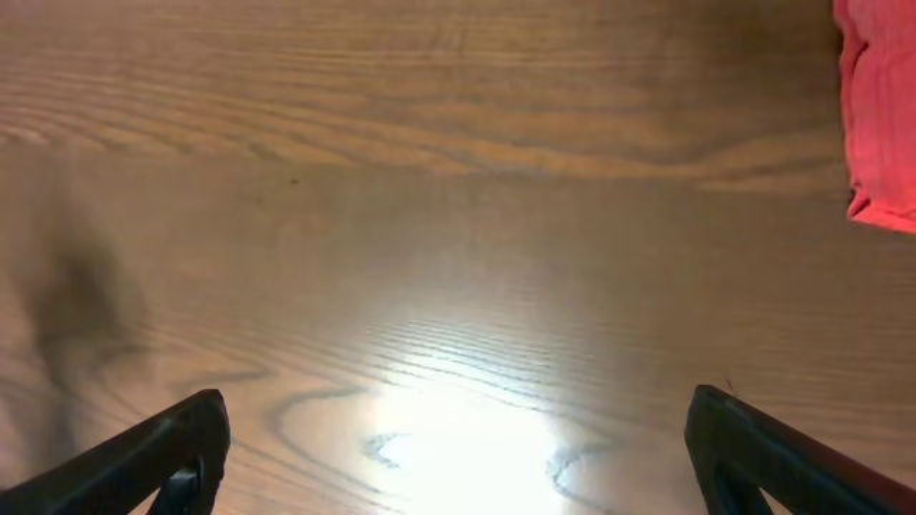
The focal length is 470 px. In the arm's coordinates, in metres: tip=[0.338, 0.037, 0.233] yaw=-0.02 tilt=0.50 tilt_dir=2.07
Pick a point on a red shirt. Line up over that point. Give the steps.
Red shirt: pixel (875, 116)
Spot straight below the gripper: (547, 305)
Error right in the picture ≈ 0.193 m
Error up in the picture ≈ 0.118 m
Picture right, in the arm's axes = (cos(yaw), sin(yaw)) = (cos(-0.02), sin(-0.02)) = (1.000, -0.020)
Picture up, in the arm's axes = (-sin(yaw), cos(yaw)) = (0.020, 1.000)
Move = error right × picture right + error up × picture up = 0.193 × (1.000, -0.020) + 0.118 × (0.020, 1.000) = (0.195, 0.114) m
New position = tip + move = (0.338, 0.037) + (0.195, 0.114) = (0.533, 0.151) m
Length of the move = √(0.195² + 0.114²) = 0.226 m
Lined up before moving (within 0.02 m)? 0.226 ≥ 0.02, so no
